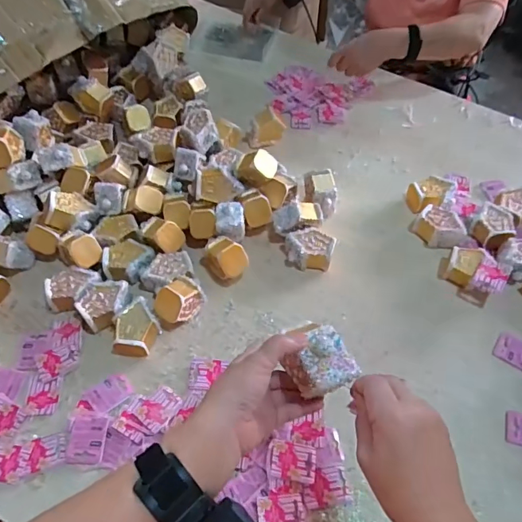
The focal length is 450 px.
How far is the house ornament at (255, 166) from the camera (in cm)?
82.5
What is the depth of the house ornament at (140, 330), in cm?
69.5
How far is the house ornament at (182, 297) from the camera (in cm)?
71.0
